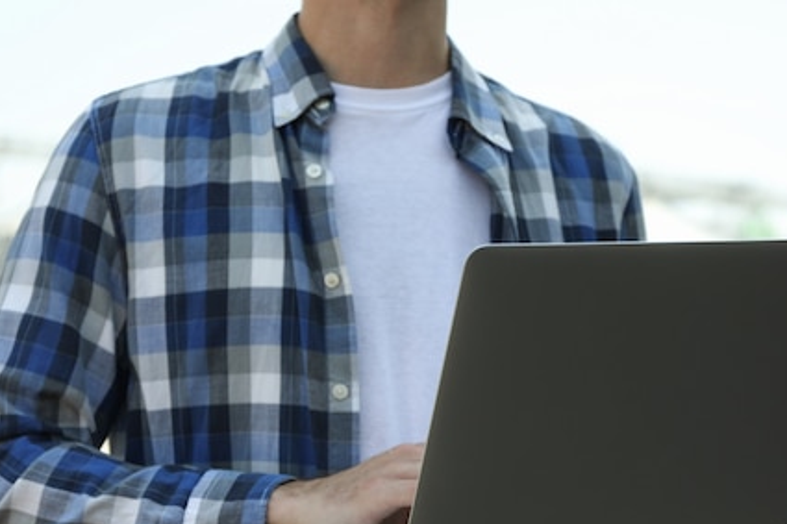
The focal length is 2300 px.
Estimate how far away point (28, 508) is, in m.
1.79
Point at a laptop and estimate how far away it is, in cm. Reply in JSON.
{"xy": [634, 400], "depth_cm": 159.0}
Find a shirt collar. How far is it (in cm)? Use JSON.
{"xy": [315, 86], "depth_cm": 195.0}
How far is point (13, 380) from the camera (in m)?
1.81
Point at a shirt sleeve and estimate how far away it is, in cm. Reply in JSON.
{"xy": [69, 421], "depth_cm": 185.1}
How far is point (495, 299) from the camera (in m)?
1.49
